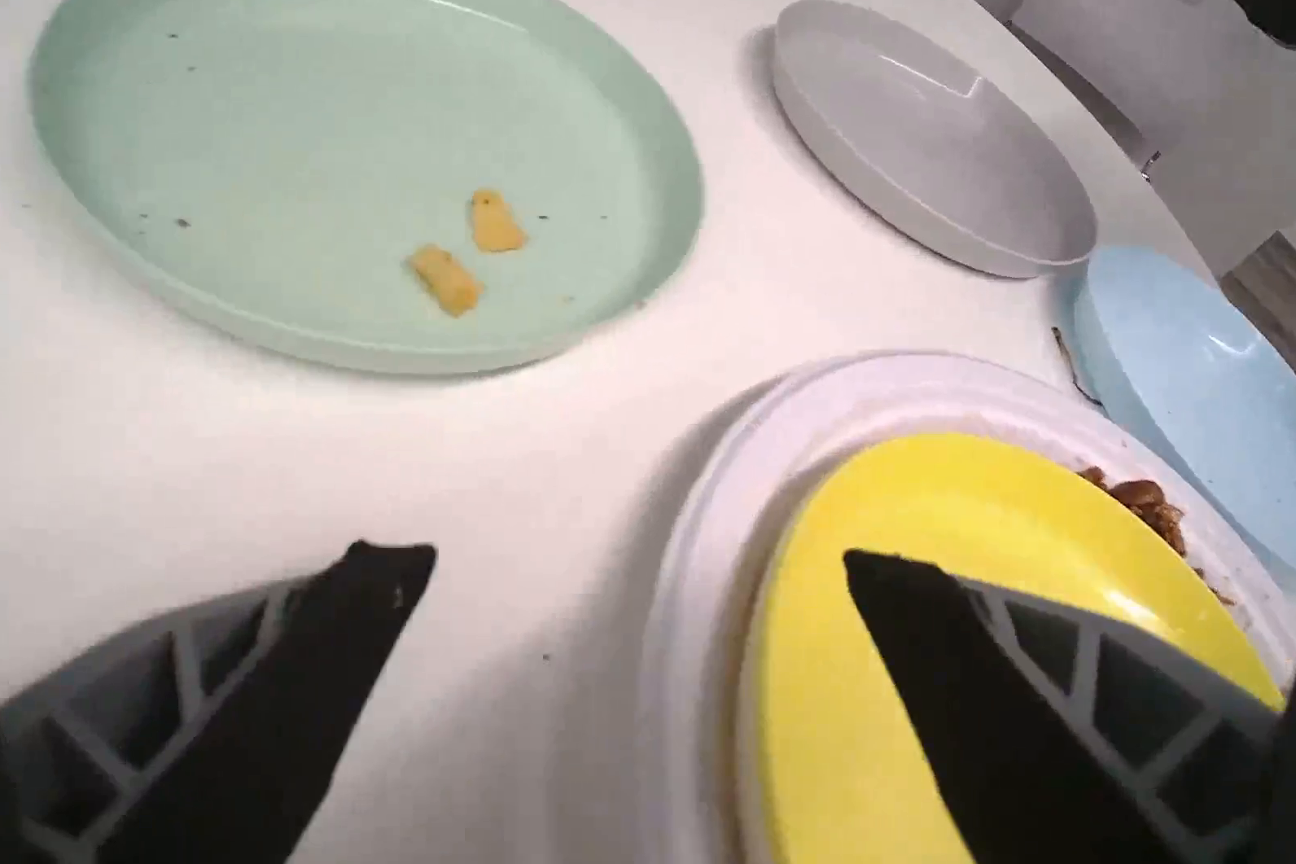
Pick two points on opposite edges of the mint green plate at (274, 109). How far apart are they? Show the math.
Actual span ~ 18.1 cm
Edge pixels: (34, 56), (690, 242)
Span in pixels = sqrt((690 - 34)**2 + (242 - 56)**2) = 682 px
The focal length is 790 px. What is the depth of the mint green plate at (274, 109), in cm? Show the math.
Depth = focal length * actual span / span in pixels = 790 * 18.1 / 682 = 21.0 cm
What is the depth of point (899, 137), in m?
0.386
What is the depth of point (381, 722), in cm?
13.9
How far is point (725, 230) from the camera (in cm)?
27.7
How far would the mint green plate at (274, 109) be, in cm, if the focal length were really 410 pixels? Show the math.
Depth = focal length * actual span / span in pixels = 410 * 18.1 / 682 = 10.9 cm
